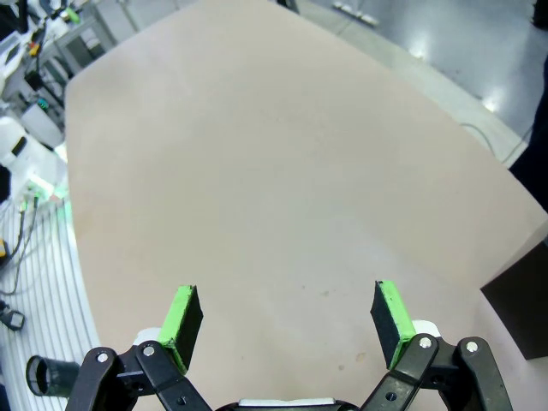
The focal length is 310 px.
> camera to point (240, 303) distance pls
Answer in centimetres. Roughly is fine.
35 cm
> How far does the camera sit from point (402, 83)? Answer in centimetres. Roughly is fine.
46 cm
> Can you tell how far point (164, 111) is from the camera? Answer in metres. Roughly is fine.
0.55 m
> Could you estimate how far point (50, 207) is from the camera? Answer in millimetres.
715 mm
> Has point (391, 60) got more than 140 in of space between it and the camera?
no
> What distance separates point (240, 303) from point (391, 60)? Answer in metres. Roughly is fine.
1.94 m
